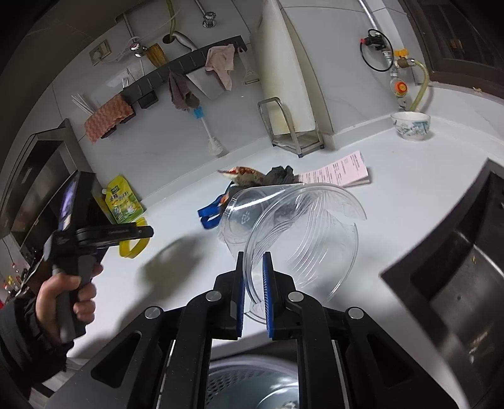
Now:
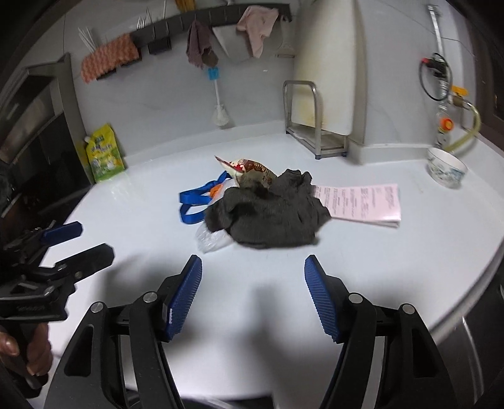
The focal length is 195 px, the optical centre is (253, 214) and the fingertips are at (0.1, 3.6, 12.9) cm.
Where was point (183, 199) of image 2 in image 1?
[201, 214]
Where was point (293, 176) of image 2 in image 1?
[277, 170]
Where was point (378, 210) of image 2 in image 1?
[349, 175]
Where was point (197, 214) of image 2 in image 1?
[214, 218]
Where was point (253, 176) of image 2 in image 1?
[248, 178]
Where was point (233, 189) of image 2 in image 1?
[234, 187]
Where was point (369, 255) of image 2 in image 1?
[348, 208]
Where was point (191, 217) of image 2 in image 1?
[211, 222]
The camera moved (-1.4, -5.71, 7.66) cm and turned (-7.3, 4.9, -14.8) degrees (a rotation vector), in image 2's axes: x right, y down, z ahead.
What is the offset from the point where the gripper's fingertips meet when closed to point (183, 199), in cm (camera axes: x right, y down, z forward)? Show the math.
Same point in image 1: (201, 214)
Lens distortion: small
With the camera's turn undone = (201, 214) rotated by (7.3, -4.9, 14.8) degrees = (187, 173)
Parallax in y = 173 - 199 = -26 px
Pixels from centre = 173 - 214 = -41 px
Depth = (focal length * move down - pixels from centre * move ahead) / parallax = (195 * (-5.71) - (-41) * 7.66) / (-26) = (-1113.45 - (-314.06)) / (-26) = -799.39 / (-26) = 30.7 cm
Right of the camera ≈ -11.6 cm
Down from the camera ≈ -2.5 cm
From the fingertips = (right, down, depth) - fingertips = (-11.6, -2.5, 30.7) - (0.1, 3.6, 12.9) = (-11.7, -6.1, 17.8) cm
Is that point where the fingertips would close? no
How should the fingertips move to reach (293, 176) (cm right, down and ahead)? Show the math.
Same point in image 1: (277, 170)
Lens distortion: small
With the camera's turn undone = (277, 170) rotated by (7.3, -4.9, 14.8) degrees = (275, 150)
Parallax in y = 150 - 176 = -26 px
Pixels from centre = 150 - 214 = -64 px
Depth = (focal length * move down - pixels from centre * move ahead) / parallax = (195 * (-5.71) - (-64) * 7.66) / (-26) = (-1113.45 - (-490.24)) / (-26) = -623.21 / (-26) = 24.0 cm
Right of the camera ≈ 5.1 cm
Down from the camera ≈ -4.9 cm
From the fingertips = (right, down, depth) - fingertips = (5.1, -4.9, 24.0) - (0.1, 3.6, 12.9) = (5.0, -8.5, 11.1) cm
Is that point where the fingertips would close? no
